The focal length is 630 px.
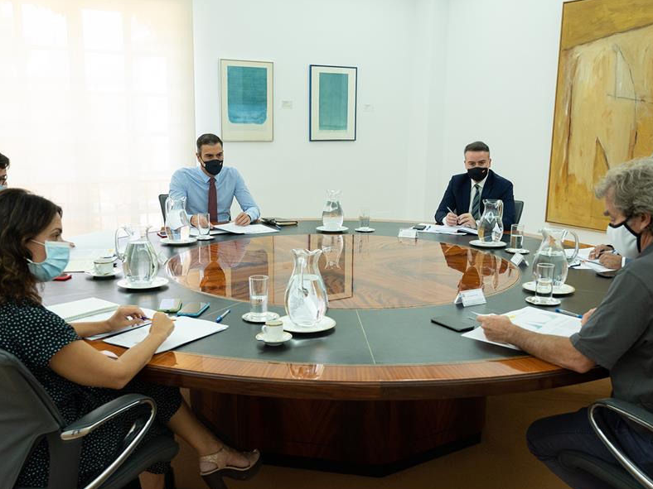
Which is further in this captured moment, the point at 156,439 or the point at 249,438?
the point at 249,438

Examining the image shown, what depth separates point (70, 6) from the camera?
539 centimetres

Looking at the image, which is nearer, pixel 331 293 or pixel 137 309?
pixel 137 309

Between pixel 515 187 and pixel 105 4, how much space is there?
13.7 ft

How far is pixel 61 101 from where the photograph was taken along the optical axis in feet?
18.0

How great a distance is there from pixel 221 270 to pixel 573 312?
57.8 inches

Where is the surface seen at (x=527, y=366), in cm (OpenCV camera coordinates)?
(57, 35, 181)

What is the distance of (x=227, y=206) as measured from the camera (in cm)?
456

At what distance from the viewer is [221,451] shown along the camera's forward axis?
2.08 m

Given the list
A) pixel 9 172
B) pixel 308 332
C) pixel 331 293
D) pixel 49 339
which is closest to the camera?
pixel 49 339

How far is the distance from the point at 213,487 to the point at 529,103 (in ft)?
16.9

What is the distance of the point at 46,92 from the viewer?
542 centimetres

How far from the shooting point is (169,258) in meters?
3.07

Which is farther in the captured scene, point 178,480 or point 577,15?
point 577,15

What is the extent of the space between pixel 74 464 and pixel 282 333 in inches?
26.2

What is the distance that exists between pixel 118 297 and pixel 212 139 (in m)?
2.08

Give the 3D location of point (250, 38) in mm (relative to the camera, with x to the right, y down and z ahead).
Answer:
(-729, -1976, 6137)

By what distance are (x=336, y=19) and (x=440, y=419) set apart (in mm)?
4910

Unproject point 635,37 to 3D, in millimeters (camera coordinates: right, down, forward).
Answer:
(2471, -1656, 5141)

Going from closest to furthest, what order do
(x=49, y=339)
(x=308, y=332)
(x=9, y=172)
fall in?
1. (x=49, y=339)
2. (x=308, y=332)
3. (x=9, y=172)

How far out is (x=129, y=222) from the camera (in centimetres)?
593

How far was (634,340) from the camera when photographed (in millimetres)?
1723

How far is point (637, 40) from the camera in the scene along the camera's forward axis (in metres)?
5.12
